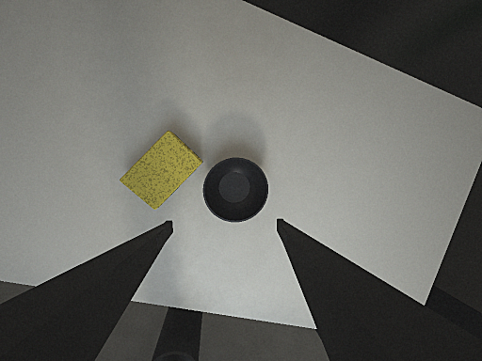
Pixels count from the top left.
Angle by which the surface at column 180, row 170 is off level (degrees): 0
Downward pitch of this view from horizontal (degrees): 80
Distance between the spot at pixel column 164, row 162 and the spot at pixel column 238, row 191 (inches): 5.2
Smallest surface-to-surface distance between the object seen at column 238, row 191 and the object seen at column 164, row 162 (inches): 0.8
